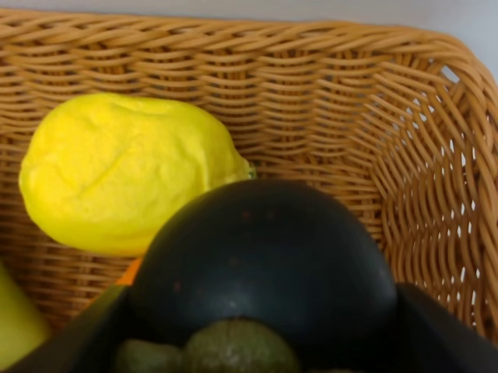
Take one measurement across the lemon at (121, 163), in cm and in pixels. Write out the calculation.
Real size ≈ 7.1 cm
Edge pixels: (37, 224), (199, 109)
Size in the image = √((199 - 37)² + (224 - 109)²) = 199 px
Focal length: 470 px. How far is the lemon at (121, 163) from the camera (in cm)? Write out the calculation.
Depth = focal length × real size / size in the image = 470 × 7.1 / 199 = 16.8 cm
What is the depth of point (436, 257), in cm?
18.1
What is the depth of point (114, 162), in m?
0.157
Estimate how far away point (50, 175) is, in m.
0.161
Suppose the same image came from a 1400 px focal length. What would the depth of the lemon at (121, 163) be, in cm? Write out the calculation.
Depth = focal length × real size / size in the image = 1400 × 7.1 / 199 = 49.9 cm
